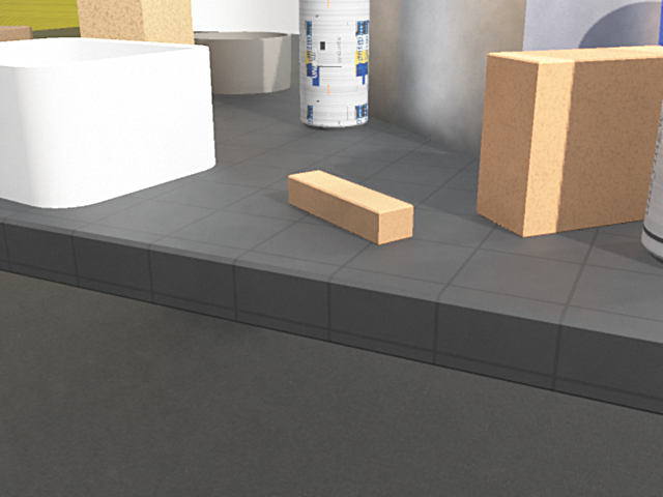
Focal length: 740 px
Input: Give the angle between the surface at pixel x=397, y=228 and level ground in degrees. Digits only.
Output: 90
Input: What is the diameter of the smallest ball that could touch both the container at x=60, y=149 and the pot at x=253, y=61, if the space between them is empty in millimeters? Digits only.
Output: 225
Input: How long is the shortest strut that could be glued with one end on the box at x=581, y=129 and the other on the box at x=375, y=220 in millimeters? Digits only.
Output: 46
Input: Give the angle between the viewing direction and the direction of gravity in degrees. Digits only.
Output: 70
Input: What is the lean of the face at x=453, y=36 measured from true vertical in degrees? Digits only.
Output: 0
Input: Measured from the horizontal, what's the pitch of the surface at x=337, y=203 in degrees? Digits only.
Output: 89
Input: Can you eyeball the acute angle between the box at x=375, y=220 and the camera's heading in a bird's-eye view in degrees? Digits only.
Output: 34
